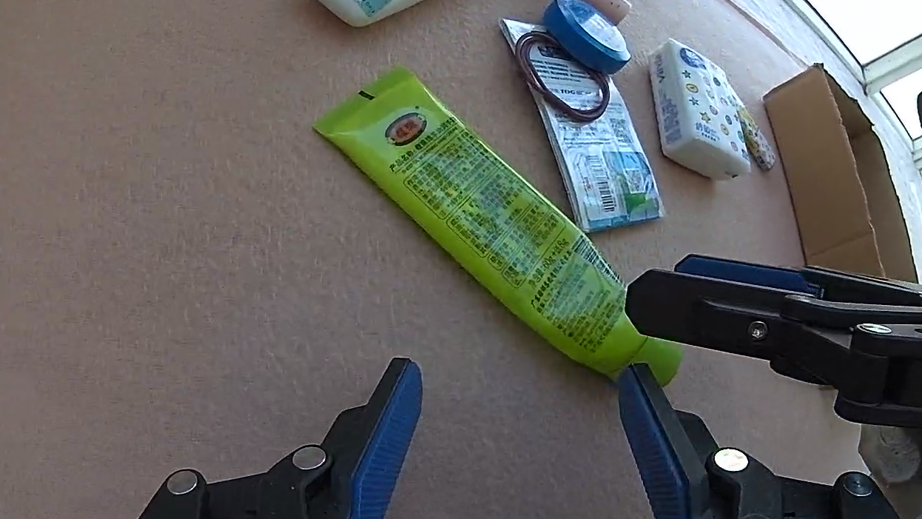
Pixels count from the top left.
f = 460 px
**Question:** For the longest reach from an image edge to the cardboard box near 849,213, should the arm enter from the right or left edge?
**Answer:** Left.

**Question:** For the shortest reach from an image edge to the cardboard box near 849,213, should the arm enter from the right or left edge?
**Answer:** Right.

